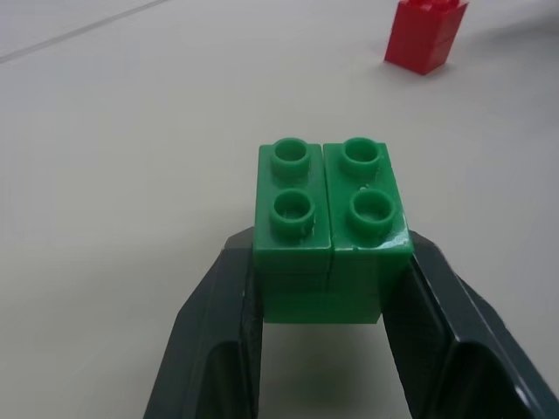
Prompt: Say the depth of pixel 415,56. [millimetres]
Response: 208

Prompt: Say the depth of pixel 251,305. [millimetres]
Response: 66

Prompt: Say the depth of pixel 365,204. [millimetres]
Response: 75

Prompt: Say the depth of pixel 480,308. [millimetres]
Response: 61

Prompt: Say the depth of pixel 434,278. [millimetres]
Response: 67

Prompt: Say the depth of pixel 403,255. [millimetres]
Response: 69

